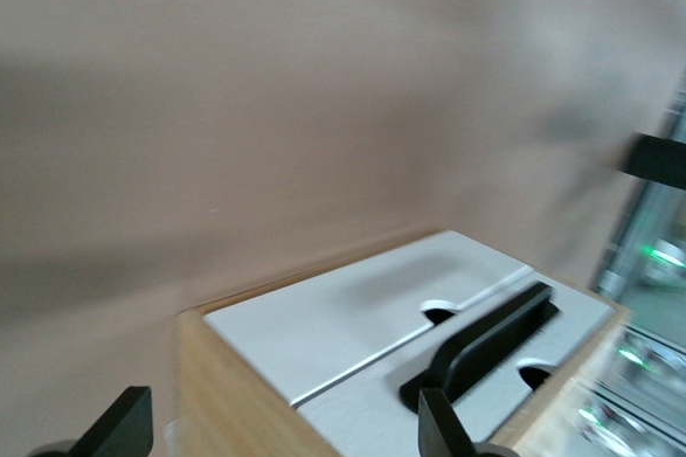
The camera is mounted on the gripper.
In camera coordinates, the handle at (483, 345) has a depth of twenty-nine centimetres.
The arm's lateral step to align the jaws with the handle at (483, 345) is twelve centimetres to the right.
